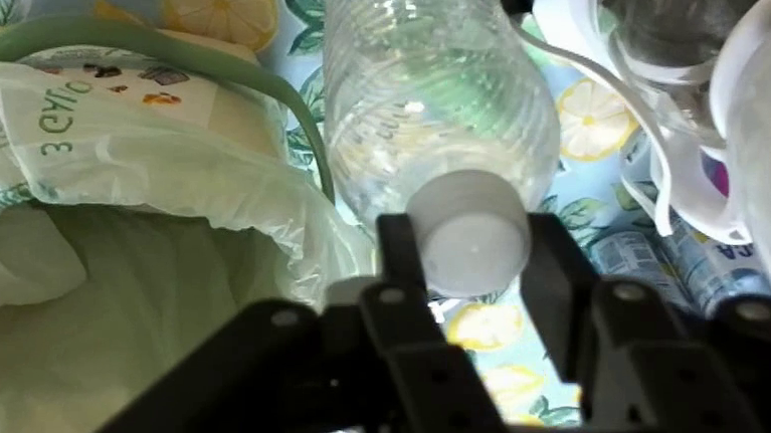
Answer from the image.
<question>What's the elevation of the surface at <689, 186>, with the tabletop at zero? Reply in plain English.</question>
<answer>Its height is 14.5 centimetres.</answer>
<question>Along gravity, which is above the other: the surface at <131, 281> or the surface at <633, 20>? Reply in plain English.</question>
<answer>It's the surface at <131, 281>.</answer>
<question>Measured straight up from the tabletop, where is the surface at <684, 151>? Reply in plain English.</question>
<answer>It's 14.5 centimetres up.</answer>
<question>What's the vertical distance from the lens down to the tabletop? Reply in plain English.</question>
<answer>It's 47.2 centimetres up.</answer>
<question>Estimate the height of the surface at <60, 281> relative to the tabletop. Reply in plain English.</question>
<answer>It's 11.5 centimetres up.</answer>
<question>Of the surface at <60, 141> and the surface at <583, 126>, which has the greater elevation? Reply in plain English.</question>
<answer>The surface at <60, 141> is higher.</answer>
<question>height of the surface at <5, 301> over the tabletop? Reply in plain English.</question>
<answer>It's 13.3 centimetres up.</answer>
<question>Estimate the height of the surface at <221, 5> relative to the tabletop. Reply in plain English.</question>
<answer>It's 0.0 centimetres up.</answer>
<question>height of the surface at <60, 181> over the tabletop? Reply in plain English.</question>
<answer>Its height is 20.9 centimetres.</answer>
